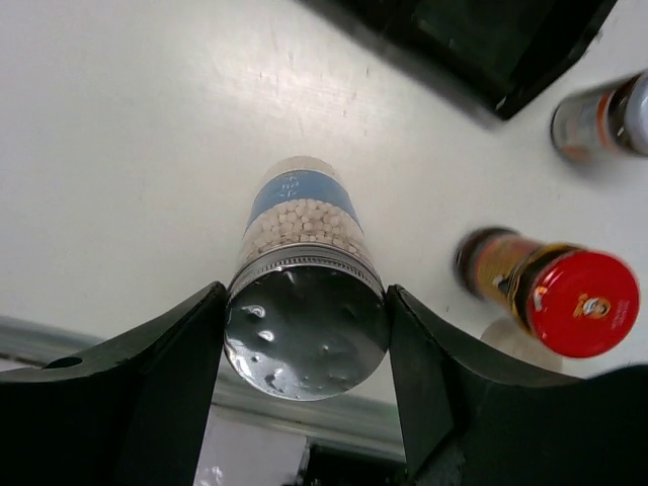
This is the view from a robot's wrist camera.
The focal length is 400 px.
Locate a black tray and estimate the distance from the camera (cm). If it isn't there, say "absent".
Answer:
(476, 39), 32.5cm
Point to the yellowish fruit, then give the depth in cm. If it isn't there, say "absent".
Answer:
absent
